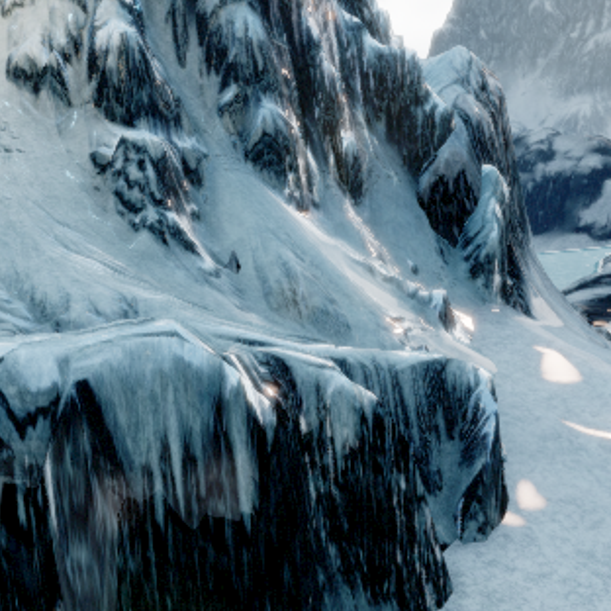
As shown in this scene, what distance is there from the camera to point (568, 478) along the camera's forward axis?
482 centimetres

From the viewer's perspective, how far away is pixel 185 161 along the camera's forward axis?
6.22 meters

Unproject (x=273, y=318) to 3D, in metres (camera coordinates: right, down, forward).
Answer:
(-0.29, 0.13, 5.35)

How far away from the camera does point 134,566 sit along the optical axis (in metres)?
2.16

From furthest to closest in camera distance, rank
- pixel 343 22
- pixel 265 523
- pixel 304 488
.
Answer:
pixel 343 22 > pixel 304 488 > pixel 265 523

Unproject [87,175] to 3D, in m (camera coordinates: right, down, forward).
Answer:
(-1.86, -1.07, 5.35)

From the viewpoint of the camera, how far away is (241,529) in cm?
234

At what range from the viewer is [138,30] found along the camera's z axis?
6.45m

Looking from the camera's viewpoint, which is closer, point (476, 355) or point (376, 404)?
point (376, 404)

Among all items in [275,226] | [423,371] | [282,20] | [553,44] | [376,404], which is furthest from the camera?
[553,44]

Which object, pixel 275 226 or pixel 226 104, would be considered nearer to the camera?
pixel 275 226

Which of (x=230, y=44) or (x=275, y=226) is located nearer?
(x=275, y=226)

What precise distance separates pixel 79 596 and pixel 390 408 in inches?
93.7

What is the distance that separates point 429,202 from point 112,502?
25.1 ft

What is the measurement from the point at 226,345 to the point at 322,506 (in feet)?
2.73

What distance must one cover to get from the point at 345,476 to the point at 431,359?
1.57 metres

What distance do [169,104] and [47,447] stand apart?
492 centimetres

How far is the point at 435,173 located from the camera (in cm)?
919

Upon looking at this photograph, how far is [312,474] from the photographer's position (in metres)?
2.67

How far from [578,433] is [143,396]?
4.53m

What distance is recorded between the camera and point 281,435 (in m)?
2.39

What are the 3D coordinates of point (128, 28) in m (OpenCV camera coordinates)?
(-1.65, -2.50, 6.01)

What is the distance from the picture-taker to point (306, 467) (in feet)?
8.65
